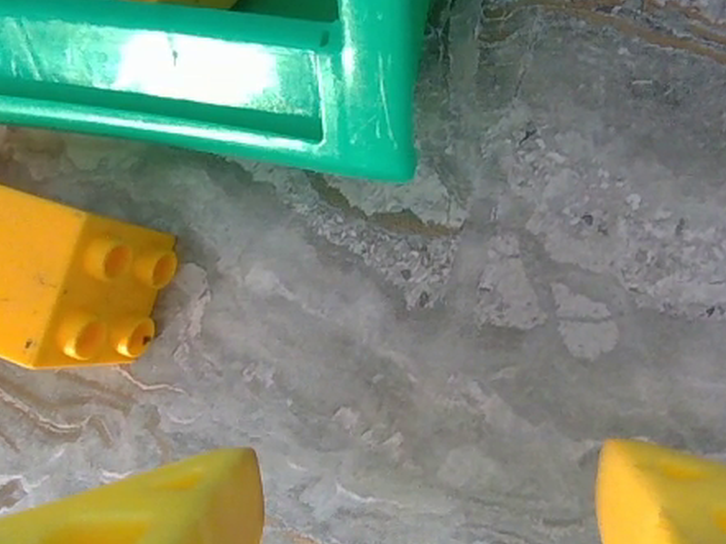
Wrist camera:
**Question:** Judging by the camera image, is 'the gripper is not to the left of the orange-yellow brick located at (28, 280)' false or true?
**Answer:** true

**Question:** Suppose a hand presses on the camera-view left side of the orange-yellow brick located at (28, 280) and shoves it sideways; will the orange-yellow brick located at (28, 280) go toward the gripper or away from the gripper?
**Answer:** toward the gripper

